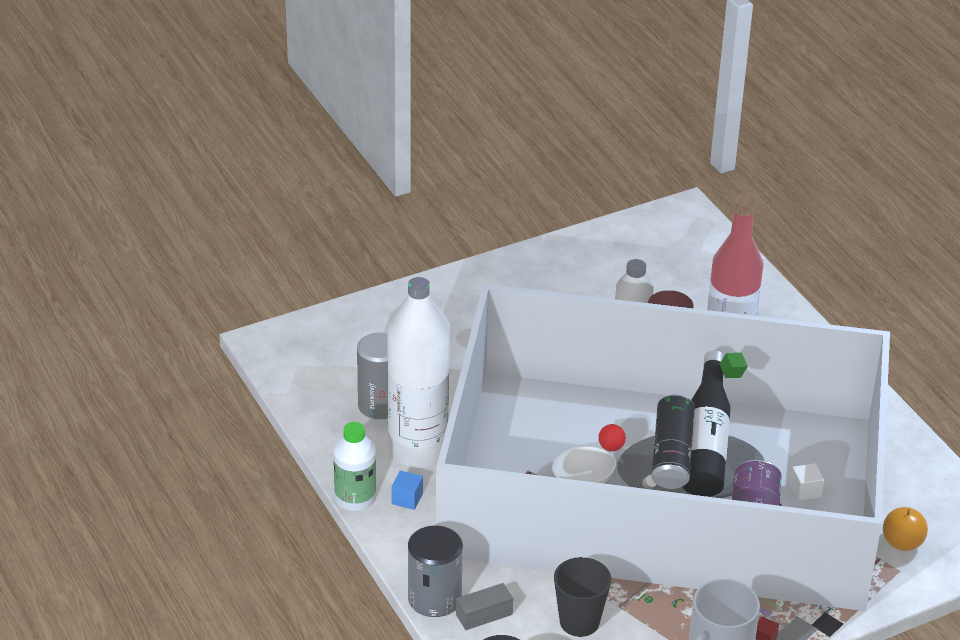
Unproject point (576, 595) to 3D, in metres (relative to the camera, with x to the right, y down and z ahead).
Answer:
(0.132, 0.376, 3.201)

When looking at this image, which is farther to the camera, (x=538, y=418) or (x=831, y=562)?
(x=538, y=418)

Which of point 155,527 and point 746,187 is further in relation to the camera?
point 746,187

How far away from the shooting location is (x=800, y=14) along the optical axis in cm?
564.6

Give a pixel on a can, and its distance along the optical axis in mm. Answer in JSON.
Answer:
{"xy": [434, 570], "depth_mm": 3134}

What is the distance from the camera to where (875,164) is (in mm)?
5184

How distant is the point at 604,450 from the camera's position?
134.29 inches

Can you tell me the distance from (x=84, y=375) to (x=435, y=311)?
1.505m

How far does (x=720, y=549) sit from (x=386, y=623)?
1067 mm

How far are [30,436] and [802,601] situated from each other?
179.7 centimetres

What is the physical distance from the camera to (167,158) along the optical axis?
5.149m

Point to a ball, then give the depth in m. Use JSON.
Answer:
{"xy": [612, 437], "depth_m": 3.387}

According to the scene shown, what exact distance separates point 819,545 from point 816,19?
270.1 cm

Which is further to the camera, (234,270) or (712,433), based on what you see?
(234,270)

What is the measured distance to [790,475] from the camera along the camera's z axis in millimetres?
3421

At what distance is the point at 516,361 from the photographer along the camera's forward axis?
11.664 feet

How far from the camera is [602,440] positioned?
133.61 inches

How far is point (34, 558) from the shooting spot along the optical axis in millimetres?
4216

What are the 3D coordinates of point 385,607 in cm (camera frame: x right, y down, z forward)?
(-16.7, 50.7, 414.2)
